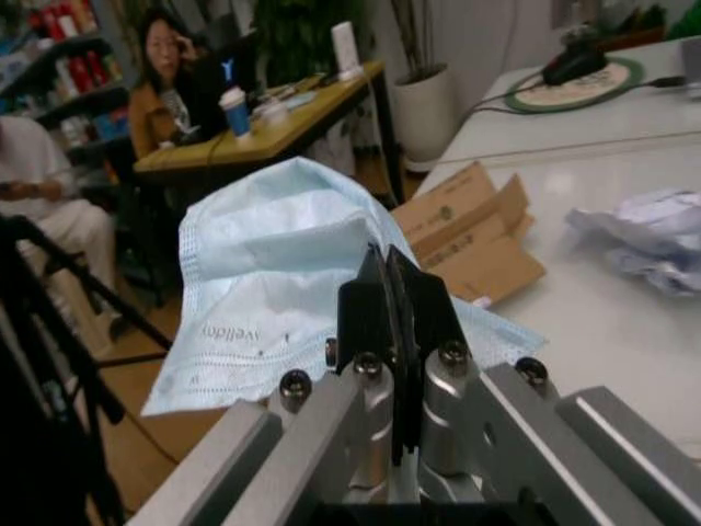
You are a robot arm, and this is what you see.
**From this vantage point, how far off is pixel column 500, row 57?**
228.3 cm.

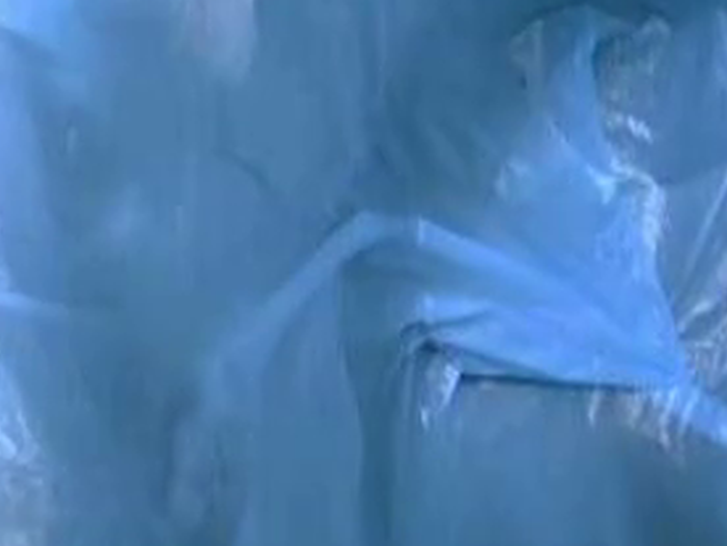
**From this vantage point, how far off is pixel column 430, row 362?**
26.0 cm.

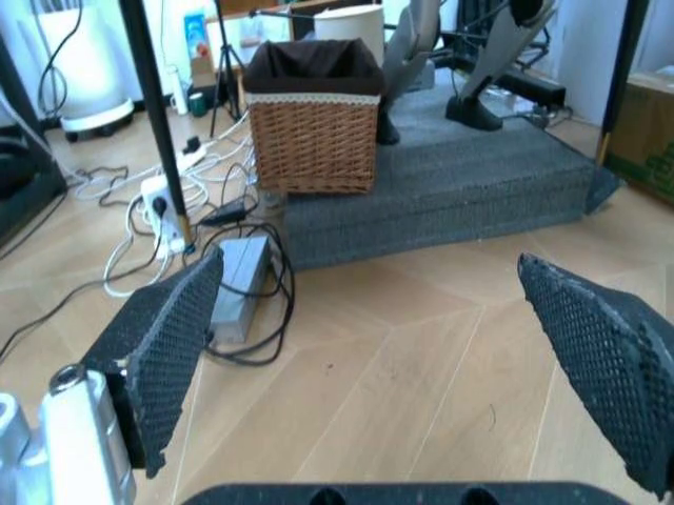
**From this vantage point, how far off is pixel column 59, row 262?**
105.9 cm.

